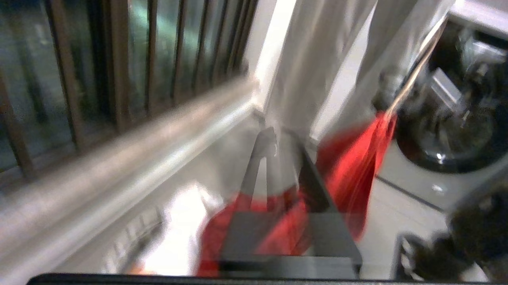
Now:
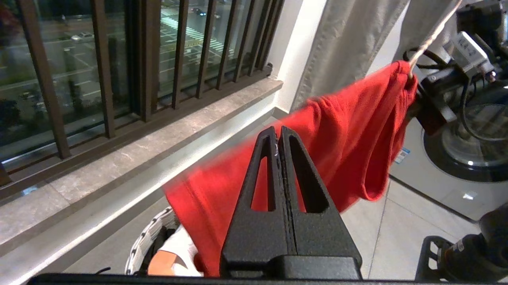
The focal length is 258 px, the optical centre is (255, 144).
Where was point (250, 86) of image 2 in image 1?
[226, 84]
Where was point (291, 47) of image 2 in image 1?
[267, 45]
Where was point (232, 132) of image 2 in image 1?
[210, 130]
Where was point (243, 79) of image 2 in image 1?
[218, 77]
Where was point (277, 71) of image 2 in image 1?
[253, 68]
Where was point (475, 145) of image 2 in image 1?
[443, 140]
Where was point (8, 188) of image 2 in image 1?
out of view
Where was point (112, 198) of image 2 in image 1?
[83, 208]
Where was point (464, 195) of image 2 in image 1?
[435, 187]
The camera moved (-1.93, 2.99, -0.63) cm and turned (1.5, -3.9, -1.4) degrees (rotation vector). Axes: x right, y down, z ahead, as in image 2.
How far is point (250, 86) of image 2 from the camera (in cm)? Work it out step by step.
Same point in image 1: (226, 84)
Lens distortion: small
With the camera's turn undone = (226, 84) rotated by (-1.5, 3.9, 1.4) degrees = (245, 91)
Disparity in x = 245 - 250 = -5 px, too small to triangulate
Depth: about 132.5 cm
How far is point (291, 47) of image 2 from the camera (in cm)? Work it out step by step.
Same point in image 1: (267, 45)
Lens distortion: small
With the camera's turn undone = (267, 45) rotated by (-1.5, 3.9, 1.4) degrees = (287, 53)
Disparity in y = 53 - 47 = 6 px, too small to triangulate
Depth: about 135.4 cm
